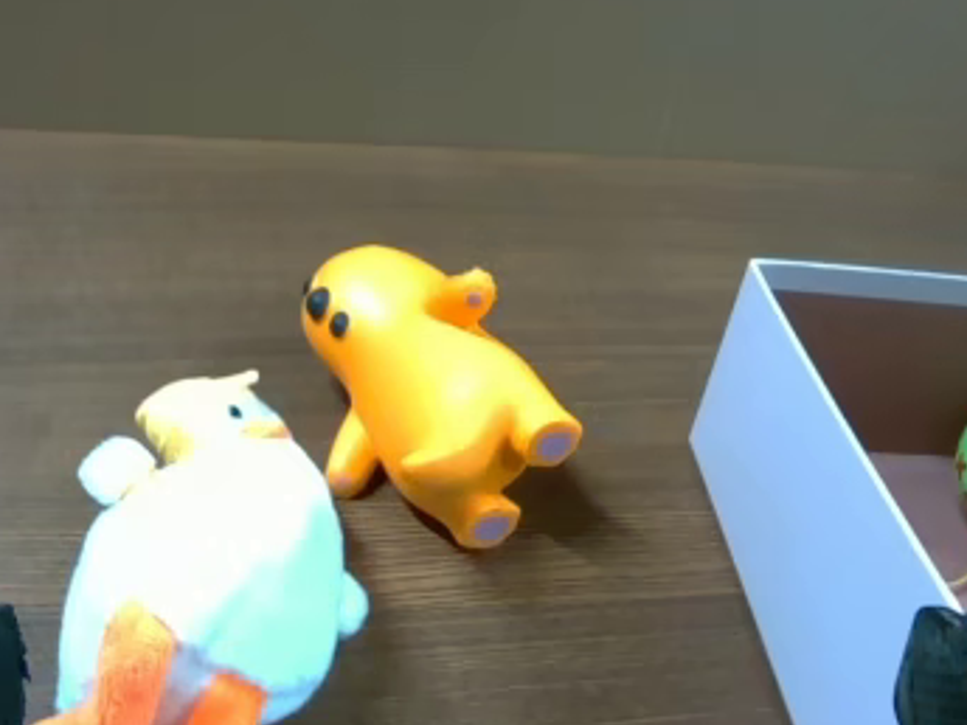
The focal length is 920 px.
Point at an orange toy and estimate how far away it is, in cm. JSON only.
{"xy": [453, 420], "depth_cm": 30.6}
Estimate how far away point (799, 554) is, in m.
0.283
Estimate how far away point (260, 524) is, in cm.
23.6
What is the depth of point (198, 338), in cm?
41.6
